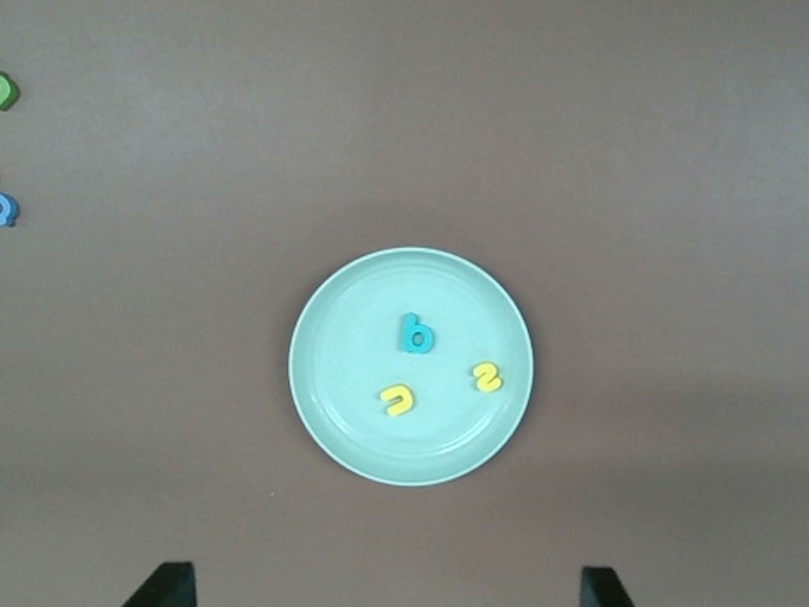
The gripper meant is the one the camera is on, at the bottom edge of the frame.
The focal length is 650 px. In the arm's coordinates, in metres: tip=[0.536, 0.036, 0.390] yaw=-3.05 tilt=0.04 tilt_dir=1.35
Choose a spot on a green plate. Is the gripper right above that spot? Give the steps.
Green plate: pixel (366, 442)
Going straight down, the gripper lands at: (425, 345)
Error right in the image: about -0.051 m
Error up in the image: about -0.084 m
Image right, in the arm's axes = (cos(yaw), sin(yaw)) = (cos(-3.05), sin(-3.05)) = (-0.996, -0.091)
Image up, in the arm's axes = (-sin(yaw), cos(yaw)) = (0.091, -0.996)
Move = error right * image right + error up * image up = -0.051 * (-0.996, -0.091) + (-0.084) * (0.091, -0.996) = (0.043, 0.088) m
Target = tip + move = (0.536, 0.036) + (0.043, 0.088) = (0.579, 0.124) m
Length of the move = sqrt(0.043^2 + 0.088^2) = 0.098 m
Lined up (within 0.02 m)? 0.098 >= 0.02, so no
